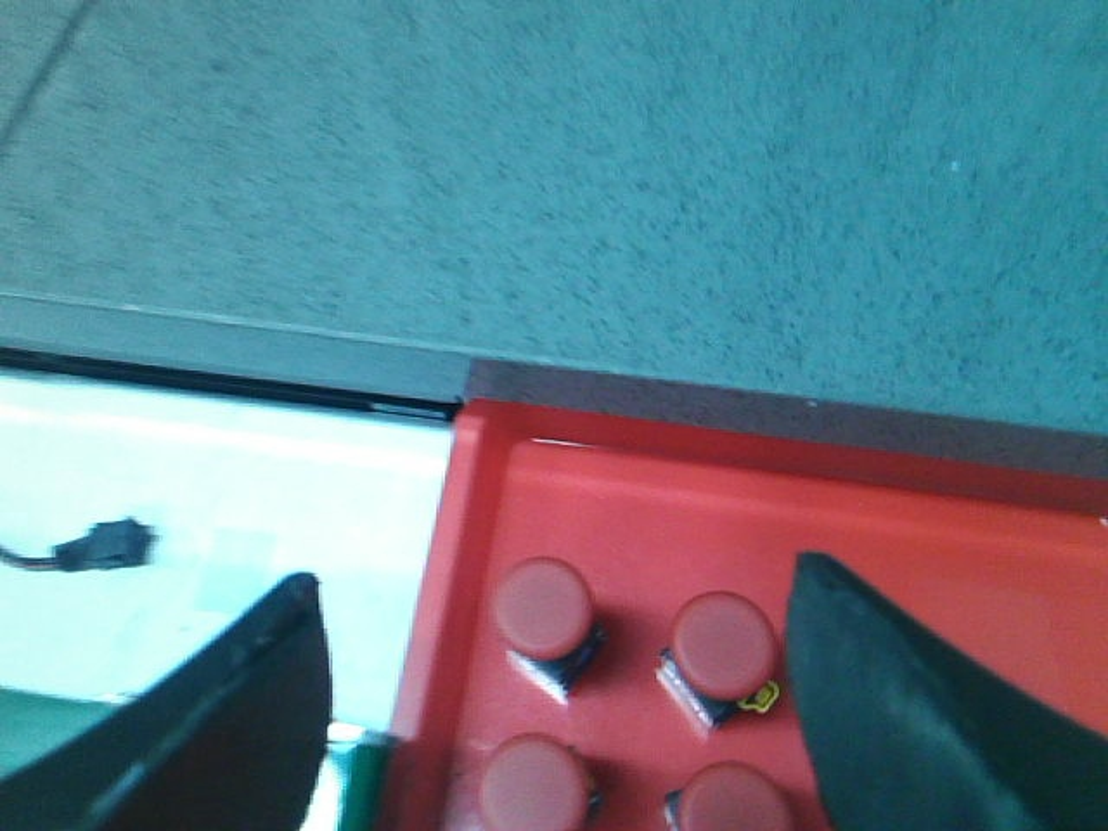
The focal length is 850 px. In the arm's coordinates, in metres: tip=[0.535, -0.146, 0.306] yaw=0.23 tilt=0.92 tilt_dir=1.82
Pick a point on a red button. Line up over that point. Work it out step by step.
Red button: at (537, 779)
Going straight down, the gripper lands at: (589, 808)
Offset right in the image: about -0.018 m
Offset up in the image: about 0.008 m
Image right, in the arm's axes = (cos(yaw), sin(yaw)) = (cos(0.23), sin(0.23)) = (0.974, 0.228)
Image up, in the arm's axes = (-sin(yaw), cos(yaw)) = (-0.228, 0.974)
Move = offset right * image right + offset up * image up = -0.018 * (0.974, 0.228) + 0.008 * (-0.228, 0.974) = (-0.019, 0.004) m
New position = tip + move = (0.535, -0.146) + (-0.019, 0.004) = (0.516, -0.142) m
Length of the move = sqrt((-0.019)^2 + 0.004^2) = 0.019 m
Lined up already (within 0.02 m)? 0.019 < 0.02, so yes
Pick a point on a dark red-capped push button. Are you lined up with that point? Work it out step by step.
Dark red-capped push button: at (729, 797)
Going straight down, the gripper lands at: (589, 808)
Offset right in the image: about 0.047 m
Offset up in the image: about 0.002 m
Image right, in the arm's axes = (cos(yaw), sin(yaw)) = (cos(0.23), sin(0.23)) = (0.974, 0.228)
Image up, in the arm's axes = (-sin(yaw), cos(yaw)) = (-0.228, 0.974)
Move = offset right * image right + offset up * image up = 0.047 * (0.974, 0.228) + 0.002 * (-0.228, 0.974) = (0.045, 0.013) m
New position = tip + move = (0.535, -0.146) + (0.045, 0.013) = (0.580, -0.133) m
Length of the move = sqrt(0.045^2 + 0.013^2) = 0.047 m
Lined up (within 0.02 m)? 0.047 >= 0.02, so no
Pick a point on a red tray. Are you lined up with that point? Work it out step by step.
Red tray: at (663, 511)
Going straight down, the gripper lands at: (589, 808)
Offset right in the image: about 0.040 m
Offset up in the image: about 0.135 m
Image right, in the arm's axes = (cos(yaw), sin(yaw)) = (cos(0.23), sin(0.23)) = (0.974, 0.228)
Image up, in the arm's axes = (-sin(yaw), cos(yaw)) = (-0.228, 0.974)
Move = offset right * image right + offset up * image up = 0.040 * (0.974, 0.228) + 0.135 * (-0.228, 0.974) = (0.008, 0.141) m
New position = tip + move = (0.535, -0.146) + (0.008, 0.141) = (0.543, -0.005) m
Length of the move = sqrt(0.008^2 + 0.141^2) = 0.141 m
Lined up (within 0.02 m)? 0.141 >= 0.02, so no
